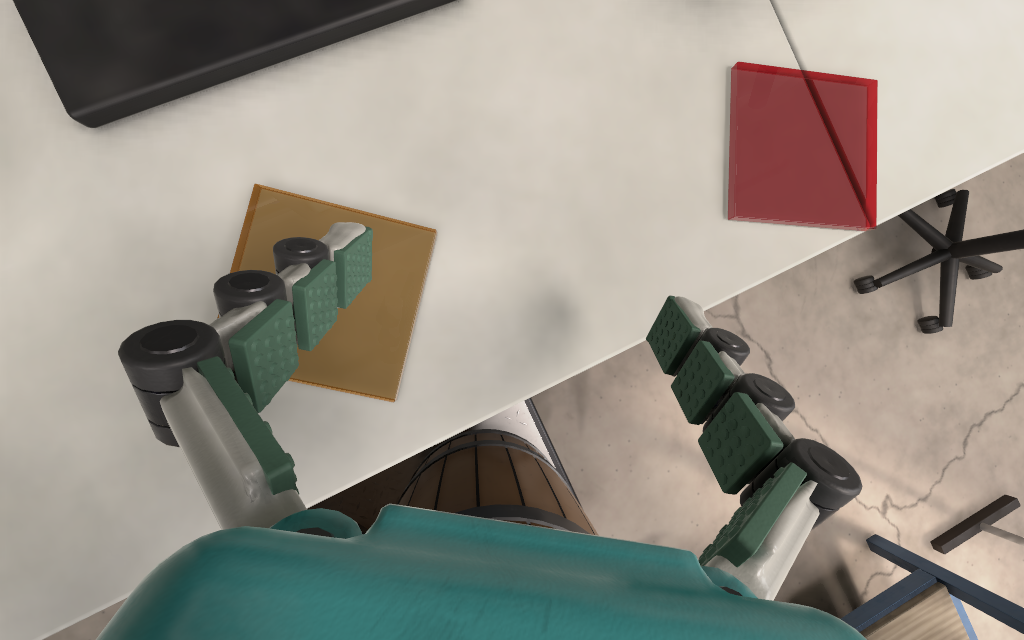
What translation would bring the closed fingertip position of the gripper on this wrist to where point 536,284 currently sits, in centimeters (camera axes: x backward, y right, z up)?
(-5.2, 1.0, 0.6)

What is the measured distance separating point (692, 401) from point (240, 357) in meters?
0.124

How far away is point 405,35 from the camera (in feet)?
0.649

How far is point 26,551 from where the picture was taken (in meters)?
0.171

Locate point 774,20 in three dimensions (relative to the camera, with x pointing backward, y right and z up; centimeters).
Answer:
(-22.2, 15.7, 17.9)

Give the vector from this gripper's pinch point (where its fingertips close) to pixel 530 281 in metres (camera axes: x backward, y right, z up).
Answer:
(-0.052, 0.007, 0.007)

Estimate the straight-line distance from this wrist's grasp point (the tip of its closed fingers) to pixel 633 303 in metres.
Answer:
0.086

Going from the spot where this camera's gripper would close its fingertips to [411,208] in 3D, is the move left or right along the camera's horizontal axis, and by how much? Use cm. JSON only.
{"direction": "left", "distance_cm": 5.6}

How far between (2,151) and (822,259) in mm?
1587

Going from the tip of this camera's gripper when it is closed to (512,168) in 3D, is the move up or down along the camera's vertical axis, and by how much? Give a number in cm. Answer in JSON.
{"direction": "up", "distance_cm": 6.9}

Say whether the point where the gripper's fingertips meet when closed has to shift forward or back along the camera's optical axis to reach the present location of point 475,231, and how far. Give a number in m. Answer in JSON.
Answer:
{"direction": "forward", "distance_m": 0.049}

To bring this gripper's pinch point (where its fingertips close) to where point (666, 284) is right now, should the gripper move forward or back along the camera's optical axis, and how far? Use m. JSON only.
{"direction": "forward", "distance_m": 0.060}

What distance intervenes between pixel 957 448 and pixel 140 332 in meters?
1.944

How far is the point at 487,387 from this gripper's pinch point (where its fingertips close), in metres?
0.070

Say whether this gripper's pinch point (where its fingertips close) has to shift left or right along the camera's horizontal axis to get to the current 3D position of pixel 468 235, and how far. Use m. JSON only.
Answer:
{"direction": "left", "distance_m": 0.026}

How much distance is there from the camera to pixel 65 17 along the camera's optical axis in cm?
16.9

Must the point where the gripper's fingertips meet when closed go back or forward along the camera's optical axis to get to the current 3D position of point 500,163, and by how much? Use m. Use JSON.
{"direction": "forward", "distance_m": 0.052}

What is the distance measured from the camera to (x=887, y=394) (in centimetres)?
118.8

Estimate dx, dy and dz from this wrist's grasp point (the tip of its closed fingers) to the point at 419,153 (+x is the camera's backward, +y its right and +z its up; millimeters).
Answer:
(-47, -52, 75)

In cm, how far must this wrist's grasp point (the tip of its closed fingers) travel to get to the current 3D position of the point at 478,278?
5.4
